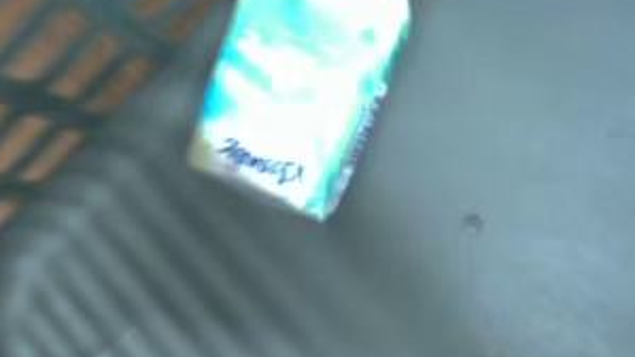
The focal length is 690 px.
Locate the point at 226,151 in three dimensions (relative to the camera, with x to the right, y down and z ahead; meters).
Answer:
(-0.031, -0.009, 0.232)

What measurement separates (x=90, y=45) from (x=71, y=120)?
3.4cm

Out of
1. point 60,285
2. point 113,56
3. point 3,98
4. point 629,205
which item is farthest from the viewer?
point 60,285

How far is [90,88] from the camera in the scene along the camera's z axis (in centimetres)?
22.2

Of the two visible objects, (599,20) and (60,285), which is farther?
(60,285)

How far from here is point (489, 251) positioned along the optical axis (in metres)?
0.243

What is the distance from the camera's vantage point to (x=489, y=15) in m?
0.244

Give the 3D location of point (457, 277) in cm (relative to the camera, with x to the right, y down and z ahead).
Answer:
(4.6, 3.4, 24.5)

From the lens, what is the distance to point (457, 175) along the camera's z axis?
24.5 centimetres

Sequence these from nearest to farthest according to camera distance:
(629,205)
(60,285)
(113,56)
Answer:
1. (113,56)
2. (629,205)
3. (60,285)

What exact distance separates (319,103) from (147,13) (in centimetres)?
6.1

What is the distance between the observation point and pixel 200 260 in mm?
255

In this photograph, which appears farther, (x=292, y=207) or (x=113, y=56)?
(x=292, y=207)

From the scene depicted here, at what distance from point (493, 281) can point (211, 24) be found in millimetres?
131

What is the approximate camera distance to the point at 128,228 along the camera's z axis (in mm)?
258

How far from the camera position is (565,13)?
0.241 metres

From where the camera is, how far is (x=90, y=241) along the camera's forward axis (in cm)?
26.0

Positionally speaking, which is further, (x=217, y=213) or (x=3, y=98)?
(x=217, y=213)

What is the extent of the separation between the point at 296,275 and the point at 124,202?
0.072 m

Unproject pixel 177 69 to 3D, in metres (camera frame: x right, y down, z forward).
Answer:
(-0.051, -0.039, 0.247)

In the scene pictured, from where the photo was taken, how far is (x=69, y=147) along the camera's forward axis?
9.45 inches

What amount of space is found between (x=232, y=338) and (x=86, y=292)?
0.202 feet

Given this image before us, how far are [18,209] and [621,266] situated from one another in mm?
209
